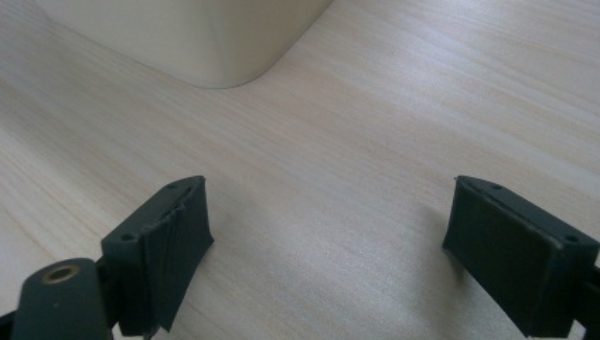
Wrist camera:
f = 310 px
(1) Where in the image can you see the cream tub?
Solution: (205,36)
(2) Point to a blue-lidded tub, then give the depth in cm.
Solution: The camera can't see the blue-lidded tub from here.
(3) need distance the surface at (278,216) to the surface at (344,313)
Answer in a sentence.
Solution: In the real scene, the surface at (278,216) and the surface at (344,313) are separated by 3.9 cm, point to point.
